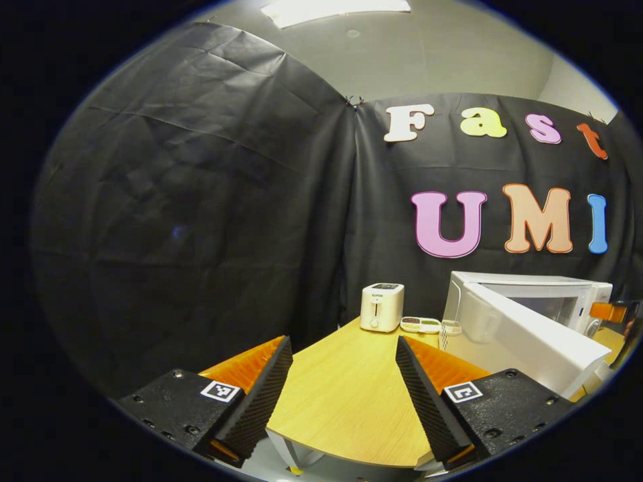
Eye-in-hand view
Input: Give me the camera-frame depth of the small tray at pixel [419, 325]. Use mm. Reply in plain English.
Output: The distance from the camera to the small tray at pixel [419, 325] is 650 mm.
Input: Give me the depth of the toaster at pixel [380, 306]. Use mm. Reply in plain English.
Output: The distance from the camera to the toaster at pixel [380, 306] is 634 mm.
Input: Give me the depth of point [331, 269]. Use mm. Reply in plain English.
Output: The distance from the camera to point [331, 269] is 881 mm.
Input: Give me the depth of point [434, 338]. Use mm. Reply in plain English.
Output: The distance from the camera to point [434, 338] is 555 mm.
